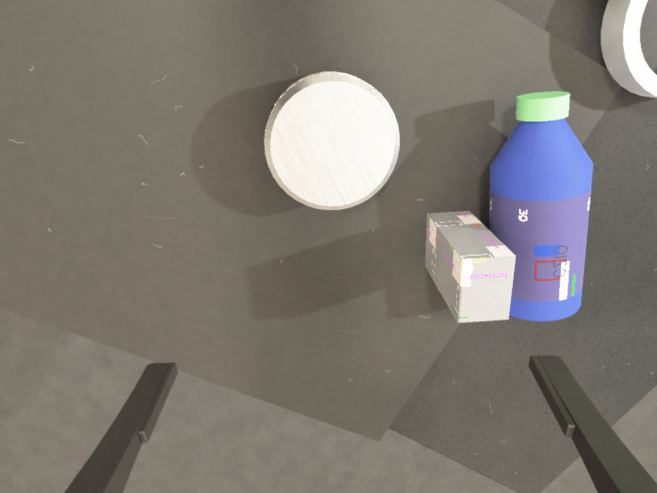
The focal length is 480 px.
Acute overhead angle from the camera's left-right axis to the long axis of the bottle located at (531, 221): 83 degrees
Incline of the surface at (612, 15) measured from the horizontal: 90 degrees
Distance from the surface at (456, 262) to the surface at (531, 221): 5.7 cm
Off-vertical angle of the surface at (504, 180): 23 degrees
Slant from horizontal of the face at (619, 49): 90 degrees
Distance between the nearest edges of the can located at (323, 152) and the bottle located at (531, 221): 6.4 cm
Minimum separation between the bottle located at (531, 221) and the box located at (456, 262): 0.6 cm
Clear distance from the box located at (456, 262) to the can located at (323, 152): 4.9 cm
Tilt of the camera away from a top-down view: 23 degrees
